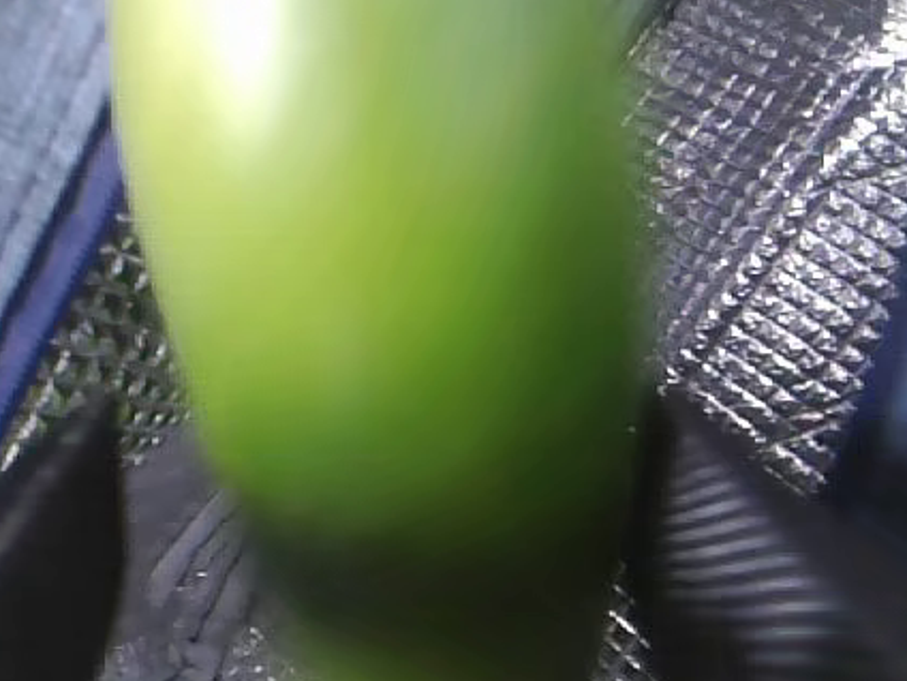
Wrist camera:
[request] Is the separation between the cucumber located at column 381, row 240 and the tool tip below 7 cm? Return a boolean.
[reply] true
